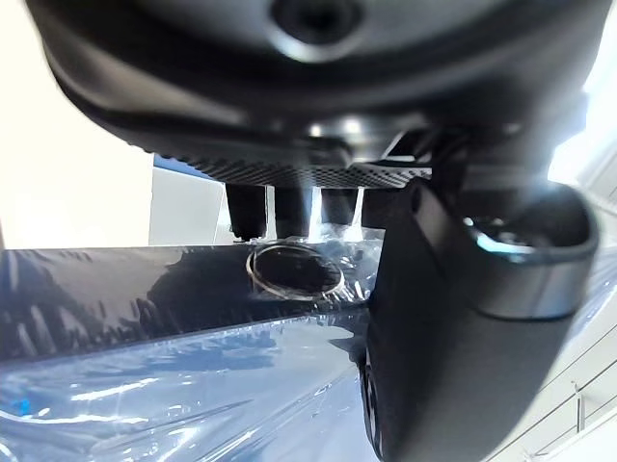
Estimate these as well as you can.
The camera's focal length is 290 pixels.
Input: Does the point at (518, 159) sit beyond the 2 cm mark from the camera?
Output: Yes
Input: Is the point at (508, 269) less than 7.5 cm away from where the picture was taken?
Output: Yes
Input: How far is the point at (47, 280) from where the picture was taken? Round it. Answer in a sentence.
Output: From the lens, the point at (47, 280) is about 7 cm away.
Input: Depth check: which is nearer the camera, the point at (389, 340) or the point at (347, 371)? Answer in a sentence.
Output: The point at (389, 340) and the point at (347, 371) differ in depth, and the closer of them is the point at (389, 340).
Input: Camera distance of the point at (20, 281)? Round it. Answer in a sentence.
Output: The point at (20, 281) is at a depth of 7 cm.
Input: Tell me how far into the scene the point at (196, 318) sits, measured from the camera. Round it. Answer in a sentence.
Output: In camera coordinates, the point at (196, 318) has a depth of 7 cm.
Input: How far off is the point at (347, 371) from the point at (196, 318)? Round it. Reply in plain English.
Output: Straight-line distance, the point at (196, 318) to the point at (347, 371): 5 cm.
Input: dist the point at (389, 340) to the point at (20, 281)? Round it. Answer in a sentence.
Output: The Euclidean distance from the point at (389, 340) to the point at (20, 281) measures 9 cm.
